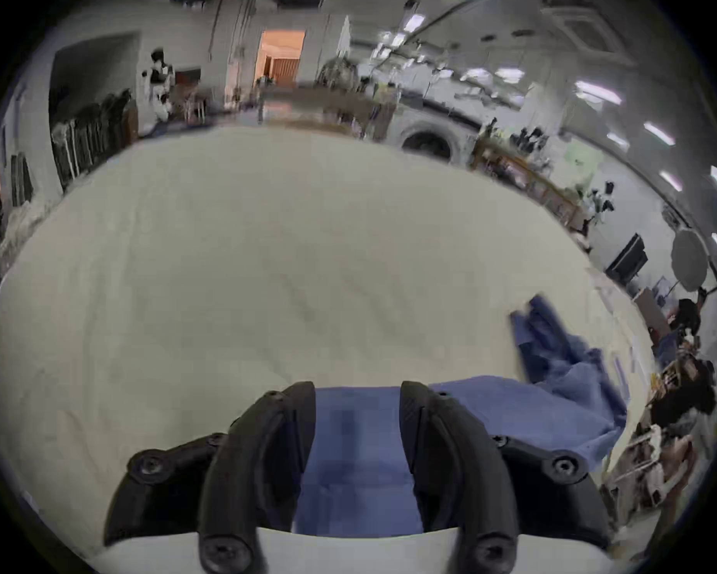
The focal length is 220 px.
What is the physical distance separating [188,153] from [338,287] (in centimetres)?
52.0

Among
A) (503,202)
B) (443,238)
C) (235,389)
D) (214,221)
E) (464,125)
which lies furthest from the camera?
(464,125)

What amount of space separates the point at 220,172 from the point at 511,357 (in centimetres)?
55.1

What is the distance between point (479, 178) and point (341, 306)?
966 mm

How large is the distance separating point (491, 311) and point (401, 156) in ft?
2.108

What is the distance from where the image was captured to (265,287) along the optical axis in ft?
0.660

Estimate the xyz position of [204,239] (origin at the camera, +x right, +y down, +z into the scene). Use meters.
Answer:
(-0.183, -0.056, 0.216)

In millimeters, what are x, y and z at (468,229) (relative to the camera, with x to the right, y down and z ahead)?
(223, -116, 404)

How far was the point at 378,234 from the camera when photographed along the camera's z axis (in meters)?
0.304

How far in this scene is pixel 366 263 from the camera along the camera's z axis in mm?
258

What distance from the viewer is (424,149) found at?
48.17 inches

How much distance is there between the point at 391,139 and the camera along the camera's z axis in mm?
1159

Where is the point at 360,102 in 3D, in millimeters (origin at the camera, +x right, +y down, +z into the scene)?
(15, -1140, 1050)

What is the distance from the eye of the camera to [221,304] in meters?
0.176

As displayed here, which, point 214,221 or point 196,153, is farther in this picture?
point 196,153

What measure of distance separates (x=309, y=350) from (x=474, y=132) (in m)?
1.588

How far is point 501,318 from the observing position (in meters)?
0.263

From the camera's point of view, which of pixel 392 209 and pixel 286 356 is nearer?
pixel 286 356

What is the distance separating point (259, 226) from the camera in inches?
9.98

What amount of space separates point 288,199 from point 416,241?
0.206 metres

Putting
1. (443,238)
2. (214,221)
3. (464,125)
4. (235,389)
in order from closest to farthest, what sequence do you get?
(235,389) < (214,221) < (443,238) < (464,125)

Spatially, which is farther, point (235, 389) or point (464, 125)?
point (464, 125)

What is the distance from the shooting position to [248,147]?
43.2 cm
